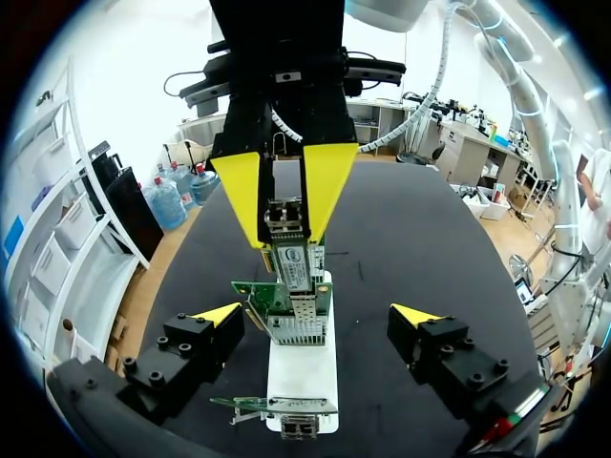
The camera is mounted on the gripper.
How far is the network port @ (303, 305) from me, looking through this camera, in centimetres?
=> In camera coordinates, the network port @ (303, 305) has a depth of 13.2cm.
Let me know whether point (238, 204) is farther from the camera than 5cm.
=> Yes.
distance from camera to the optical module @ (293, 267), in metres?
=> The depth of the optical module @ (293, 267) is 0.107m.
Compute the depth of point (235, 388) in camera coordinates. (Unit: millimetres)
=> The depth of point (235, 388) is 174mm.
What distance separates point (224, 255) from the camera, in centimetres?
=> Along the camera's viewing axis, point (224, 255) is 33.1cm out.
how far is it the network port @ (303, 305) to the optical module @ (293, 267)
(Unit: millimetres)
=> The optical module @ (293, 267) lies at a distance from the network port @ (303, 305) of about 40mm.
